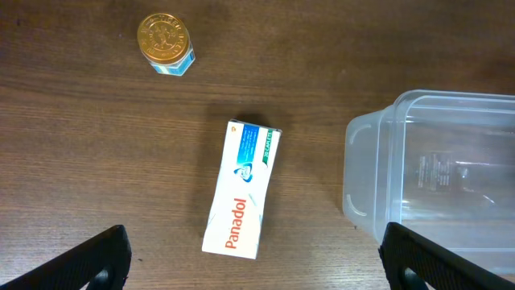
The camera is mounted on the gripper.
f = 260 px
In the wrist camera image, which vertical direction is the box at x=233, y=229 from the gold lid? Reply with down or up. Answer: down
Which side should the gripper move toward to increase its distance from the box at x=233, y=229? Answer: right
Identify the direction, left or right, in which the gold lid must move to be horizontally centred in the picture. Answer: right
